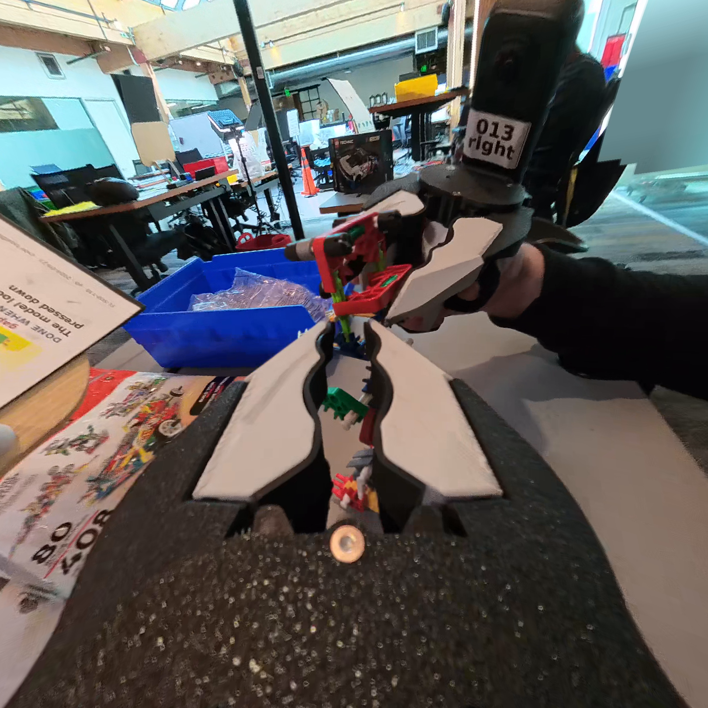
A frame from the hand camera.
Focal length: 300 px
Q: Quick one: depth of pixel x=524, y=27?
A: about 14.5cm
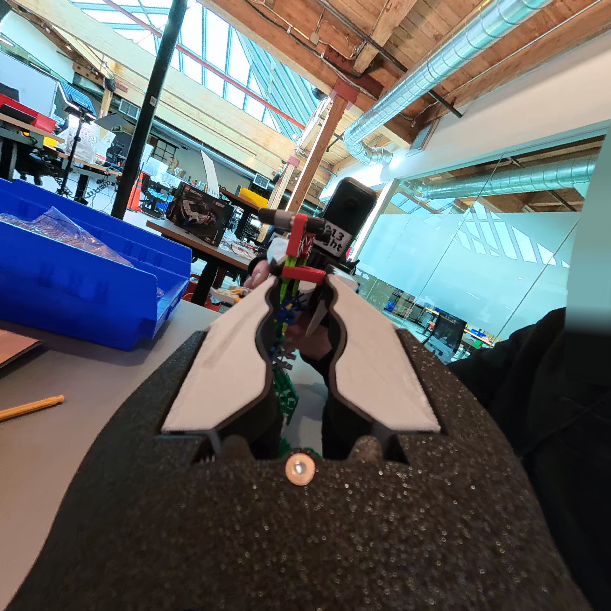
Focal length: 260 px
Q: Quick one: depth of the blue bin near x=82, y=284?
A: about 25.5cm
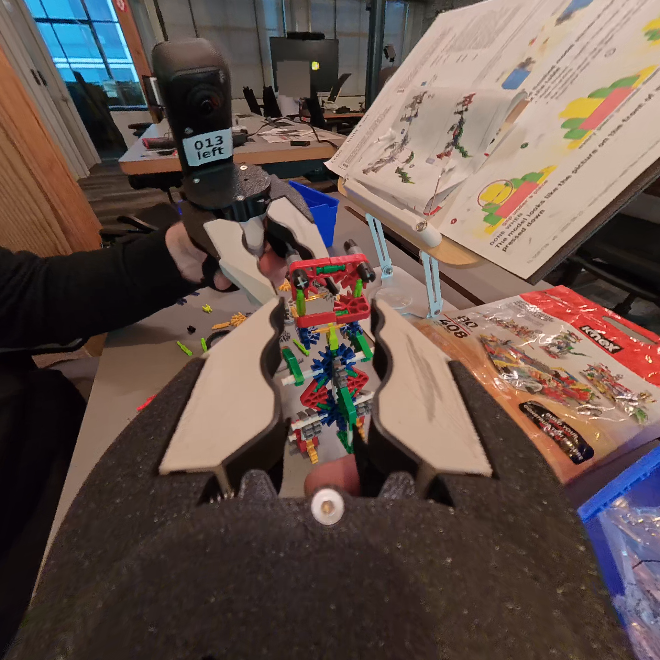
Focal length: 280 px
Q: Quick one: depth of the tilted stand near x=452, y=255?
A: about 27.6cm
